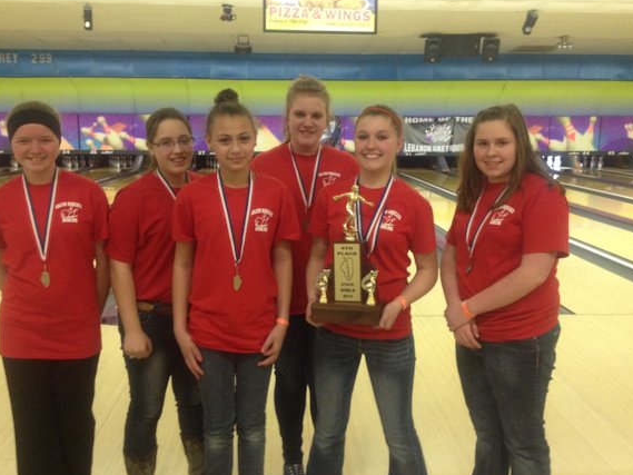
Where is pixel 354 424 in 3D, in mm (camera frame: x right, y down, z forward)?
(153, 755, 2475)

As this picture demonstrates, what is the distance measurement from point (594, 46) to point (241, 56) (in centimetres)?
599

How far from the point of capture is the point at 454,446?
7.51ft

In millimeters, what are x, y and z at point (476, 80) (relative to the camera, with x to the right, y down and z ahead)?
(2982, -2920, 11341)

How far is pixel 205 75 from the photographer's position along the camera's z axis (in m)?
10.9

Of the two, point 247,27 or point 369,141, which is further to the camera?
point 247,27

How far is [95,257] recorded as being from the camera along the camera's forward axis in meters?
1.71

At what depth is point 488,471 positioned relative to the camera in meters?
1.77

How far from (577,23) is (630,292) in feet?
16.7

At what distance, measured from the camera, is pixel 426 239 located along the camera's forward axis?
1655 mm

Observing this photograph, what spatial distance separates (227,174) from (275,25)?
147 inches

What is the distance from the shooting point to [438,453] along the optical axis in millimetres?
2244

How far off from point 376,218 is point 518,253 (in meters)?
0.38

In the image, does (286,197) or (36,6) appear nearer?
(286,197)

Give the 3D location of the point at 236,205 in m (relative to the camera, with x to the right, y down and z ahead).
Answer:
(-0.22, -0.09, 1.66)

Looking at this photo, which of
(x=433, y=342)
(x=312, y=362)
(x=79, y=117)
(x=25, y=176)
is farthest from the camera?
(x=79, y=117)

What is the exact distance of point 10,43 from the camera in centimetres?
981

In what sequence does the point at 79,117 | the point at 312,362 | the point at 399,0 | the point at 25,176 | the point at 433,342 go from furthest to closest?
the point at 79,117, the point at 399,0, the point at 433,342, the point at 312,362, the point at 25,176

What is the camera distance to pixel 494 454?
1.75 metres

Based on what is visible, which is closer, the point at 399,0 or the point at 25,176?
the point at 25,176

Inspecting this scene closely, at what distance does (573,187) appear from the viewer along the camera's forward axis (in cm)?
937

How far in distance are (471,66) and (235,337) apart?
35.0 feet

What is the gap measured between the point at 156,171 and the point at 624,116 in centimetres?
1217
